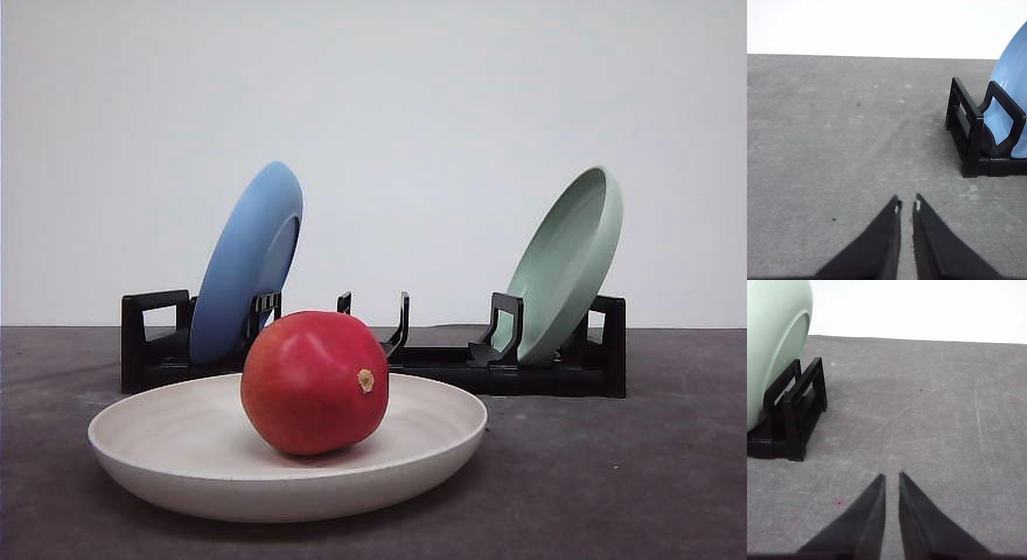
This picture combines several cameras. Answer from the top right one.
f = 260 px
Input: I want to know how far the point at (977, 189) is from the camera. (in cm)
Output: roughly 29.1 centimeters
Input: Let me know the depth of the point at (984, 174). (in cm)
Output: roughly 31.0 centimeters
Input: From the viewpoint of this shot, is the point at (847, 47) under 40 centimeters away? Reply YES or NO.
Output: NO
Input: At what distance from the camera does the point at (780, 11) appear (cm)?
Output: roughly 64.6 centimeters
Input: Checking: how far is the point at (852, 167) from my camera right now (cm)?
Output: roughly 32.3 centimeters
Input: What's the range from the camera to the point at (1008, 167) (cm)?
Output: roughly 30.3 centimeters
